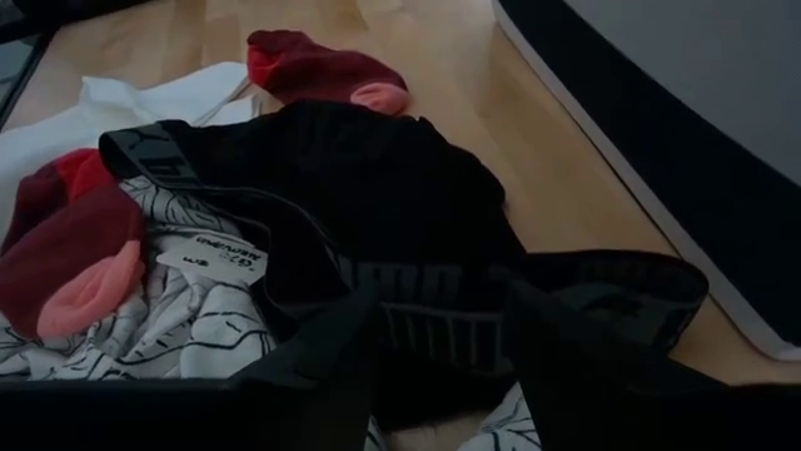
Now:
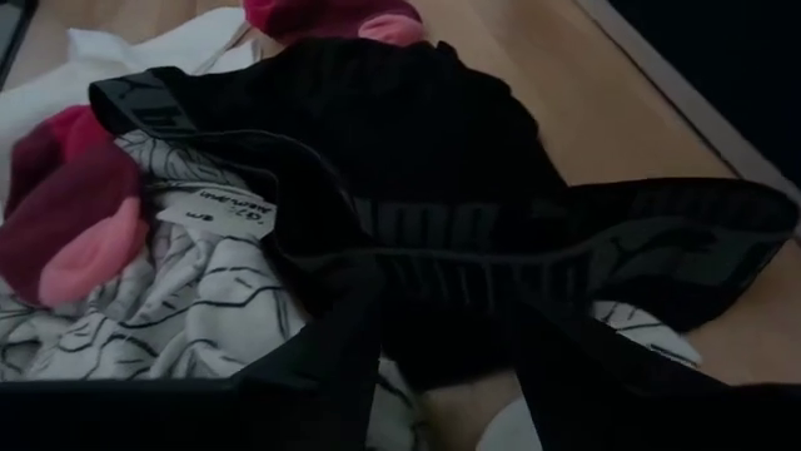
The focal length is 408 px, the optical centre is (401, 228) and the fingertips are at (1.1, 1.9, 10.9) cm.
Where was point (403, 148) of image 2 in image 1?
[383, 213]
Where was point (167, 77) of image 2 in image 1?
[174, 129]
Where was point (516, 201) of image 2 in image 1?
[476, 267]
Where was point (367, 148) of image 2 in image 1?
[351, 210]
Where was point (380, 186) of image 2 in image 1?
[362, 244]
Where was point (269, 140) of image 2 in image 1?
[265, 198]
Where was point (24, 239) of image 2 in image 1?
[24, 274]
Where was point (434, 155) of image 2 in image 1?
[410, 221]
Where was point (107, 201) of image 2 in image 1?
[109, 242]
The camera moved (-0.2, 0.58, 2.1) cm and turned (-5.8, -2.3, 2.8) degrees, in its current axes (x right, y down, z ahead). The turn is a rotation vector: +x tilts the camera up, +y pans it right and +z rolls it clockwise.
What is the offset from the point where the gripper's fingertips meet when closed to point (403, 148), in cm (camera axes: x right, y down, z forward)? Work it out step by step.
Same point in image 1: (383, 213)
Lens distortion: small
Without the rotation = (383, 213) rotated by (5.8, 2.3, -2.8) degrees = (398, 172)
Disparity in y = 172 - 148 = 24 px
Pixels from centre = 172 - 228 = -56 px
Depth = (focal length * move down - pixels from centre * move ahead) / disparity = (408 * 0.58 - (-56) * 2.1) / 24 = (236.64 - (-117.6)) / 24 = 354.24 / 24 = 14.8 cm
Right of the camera = (x - centre x) * depth / focal length = (403 - 401) * 14.8 / 408 = 0.1 cm
Down from the camera = (y - centre y) * depth / focal length = (148 - 228) * 14.8 / 408 = -2.9 cm
Offset = (right, down, depth) - fingertips = (0.1, -2.9, 14.8) - (1.1, 1.9, 10.9) = (-1.0, -4.8, 3.9) cm
Is that point where the fingertips would close? no
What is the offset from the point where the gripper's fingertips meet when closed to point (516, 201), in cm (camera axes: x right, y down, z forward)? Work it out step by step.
Same point in image 1: (476, 267)
Lens distortion: small
Without the rotation = (476, 267) rotated by (5.8, 2.3, -2.8) degrees = (494, 222)
Disparity in x = 494 - 516 = -22 px
Pixels from centre = 494 - 401 = 93 px
Depth = (focal length * move right - pixels from centre * move ahead) / disparity = (408 * (-0.2) - 93 * 2.1) / (-22) = (-81.6 - 195.3) / (-22) = -276.9 / (-22) = 12.6 cm
Right of the camera = (x - centre x) * depth / focal length = (516 - 401) * 12.6 / 408 = 3.6 cm
Down from the camera = (y - centre y) * depth / focal length = (201 - 228) * 12.6 / 408 = -0.8 cm
Offset = (right, down, depth) - fingertips = (3.6, -0.8, 12.6) - (1.1, 1.9, 10.9) = (2.5, -2.7, 1.7) cm
Is that point where the fingertips would close? no
